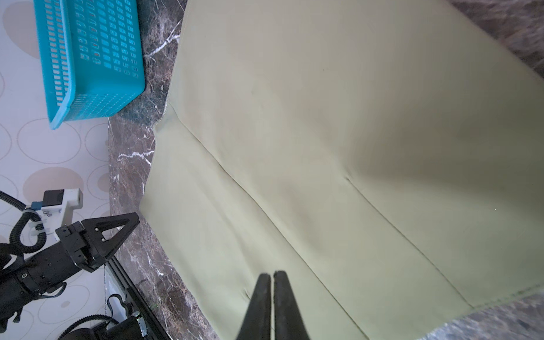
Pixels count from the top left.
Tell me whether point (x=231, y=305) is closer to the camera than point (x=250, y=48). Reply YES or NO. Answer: NO
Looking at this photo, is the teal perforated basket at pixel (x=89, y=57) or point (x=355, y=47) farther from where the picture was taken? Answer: the teal perforated basket at pixel (x=89, y=57)
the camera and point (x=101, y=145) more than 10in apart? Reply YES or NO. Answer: YES
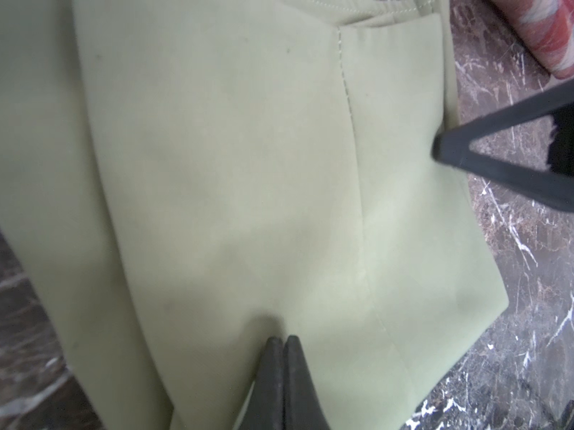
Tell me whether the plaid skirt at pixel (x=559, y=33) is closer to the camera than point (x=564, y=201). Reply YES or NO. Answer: NO
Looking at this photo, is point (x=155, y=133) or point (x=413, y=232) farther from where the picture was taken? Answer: point (x=413, y=232)
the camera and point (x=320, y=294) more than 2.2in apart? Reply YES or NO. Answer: YES
